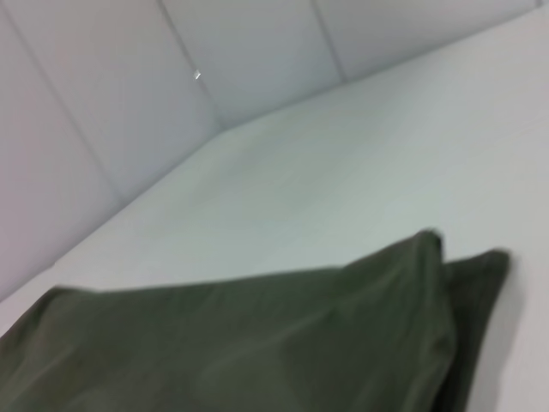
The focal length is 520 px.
Prompt: What's the straight distance from pixel (x=116, y=116) over to pixel (x=144, y=112)? Measure in centimeters. A rough figure will do. Reply in plain English.
Response: Pixel (x=144, y=112) lies at a distance from pixel (x=116, y=116) of about 8 cm.

Prompt: What's the distance from my viewpoint to pixel (x=70, y=222)? Measure in centimeters. A rough figure will do. Reply in plain English.
Response: From the lens, pixel (x=70, y=222) is about 103 cm away.

Prompt: Find the distance between pixel (x=286, y=60) and the camera. Measure in centimeters. A rough figure will do. Reply in plain English.
Response: The z-distance from the camera to pixel (x=286, y=60) is 118 cm.

Prompt: Depth to pixel (x=135, y=171), please. Measure in centimeters. A rough figure will do. Reply in plain English.
Response: Pixel (x=135, y=171) has a depth from the camera of 117 cm.

Prompt: Estimate the depth separation of pixel (x=116, y=116) relative to pixel (x=26, y=194). Measure in centimeters. A rough figure will do. Reply in plain English.
Response: Relative to pixel (x=26, y=194), pixel (x=116, y=116) is further back by 18 cm.

Prompt: Pixel (x=144, y=112): more than 200 cm from the lens or not?
Response: Nope

Prompt: How much distance separates the camera from pixel (x=304, y=19)? Measure in centimeters. A rough figure will do. Reply in plain English.
Response: Along the camera's viewing axis, pixel (x=304, y=19) is 111 cm out.

